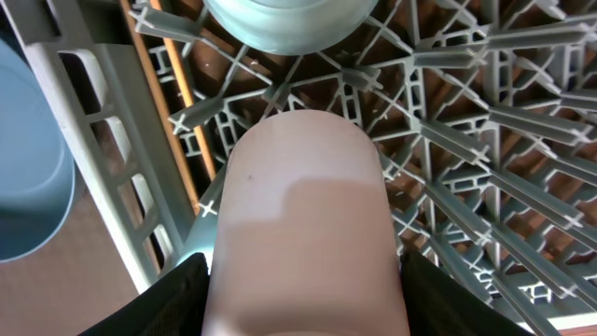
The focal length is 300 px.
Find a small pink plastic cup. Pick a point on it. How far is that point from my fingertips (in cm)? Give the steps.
Where the fingertips would meet: at (295, 277), depth ≈ 9.5 cm
Small pink plastic cup: at (298, 197), depth ≈ 8.4 cm
Ahead = object depth - fingertip depth = 8.4 - 9.5 = -1.1 cm
Right of the fingertips ≈ 0.1 cm
Down from the fingertips ≈ -2.6 cm
Straight-line distance = sqrt(ahead^2 + right^2 + down^2) = sqrt((-1.1)^2 + 0.1^2 + (-2.6)^2) = 2.8 cm
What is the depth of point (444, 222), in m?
0.270
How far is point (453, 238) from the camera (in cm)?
26.9
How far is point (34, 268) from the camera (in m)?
0.305
